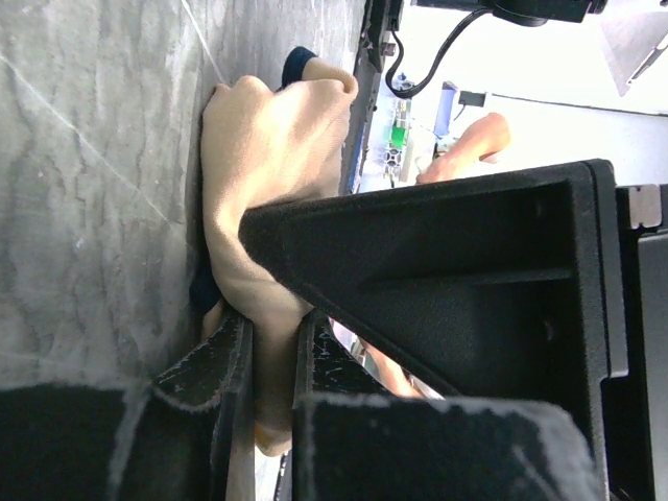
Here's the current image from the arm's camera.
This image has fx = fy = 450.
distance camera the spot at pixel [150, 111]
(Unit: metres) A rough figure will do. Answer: 0.09
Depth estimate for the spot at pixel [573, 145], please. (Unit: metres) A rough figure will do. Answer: 2.43
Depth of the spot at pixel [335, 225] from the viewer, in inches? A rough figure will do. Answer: 4
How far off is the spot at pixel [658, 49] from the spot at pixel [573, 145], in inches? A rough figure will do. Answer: 80
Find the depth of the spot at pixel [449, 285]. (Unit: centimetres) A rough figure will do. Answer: 11
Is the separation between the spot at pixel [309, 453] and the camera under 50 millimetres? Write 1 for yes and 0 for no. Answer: 1
